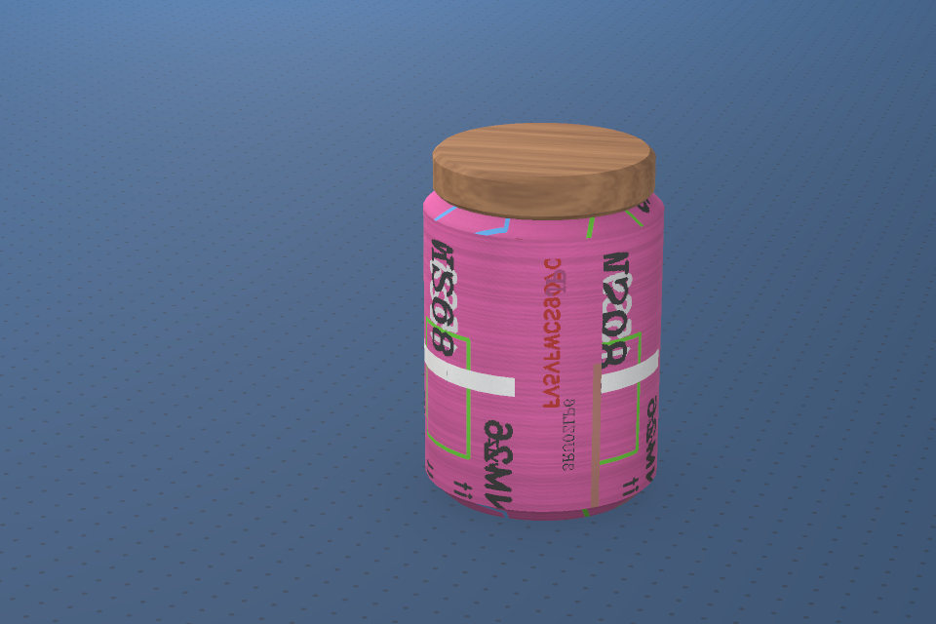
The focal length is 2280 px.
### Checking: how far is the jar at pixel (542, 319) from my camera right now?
around 751 mm

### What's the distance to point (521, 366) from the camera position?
around 757 mm

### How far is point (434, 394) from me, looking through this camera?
around 785 mm

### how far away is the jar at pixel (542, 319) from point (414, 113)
around 597 mm

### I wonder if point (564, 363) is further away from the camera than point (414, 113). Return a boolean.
false

